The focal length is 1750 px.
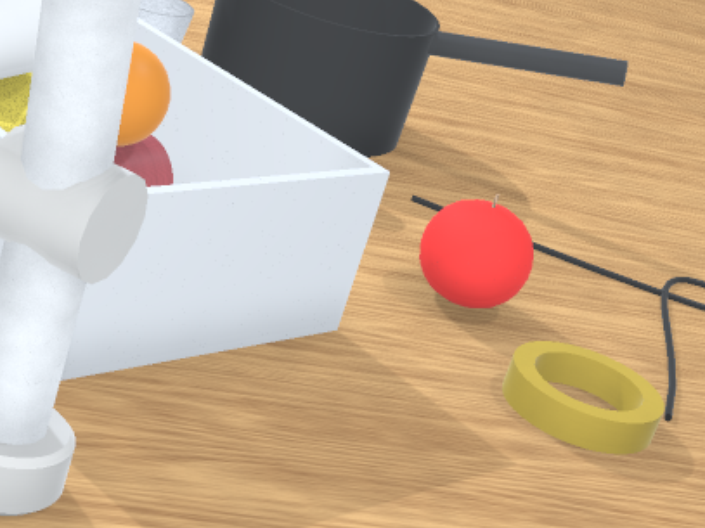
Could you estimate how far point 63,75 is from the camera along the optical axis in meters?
0.783

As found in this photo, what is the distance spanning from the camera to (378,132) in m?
1.540

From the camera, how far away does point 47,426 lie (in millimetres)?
887

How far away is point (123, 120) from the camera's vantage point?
116.4 centimetres

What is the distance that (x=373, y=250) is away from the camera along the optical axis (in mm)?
1353

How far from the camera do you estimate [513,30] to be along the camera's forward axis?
7.006ft

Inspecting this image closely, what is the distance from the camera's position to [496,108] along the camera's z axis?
180.8cm

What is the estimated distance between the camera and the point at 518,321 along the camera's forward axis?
51.63 inches

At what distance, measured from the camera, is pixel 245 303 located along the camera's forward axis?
3.644ft
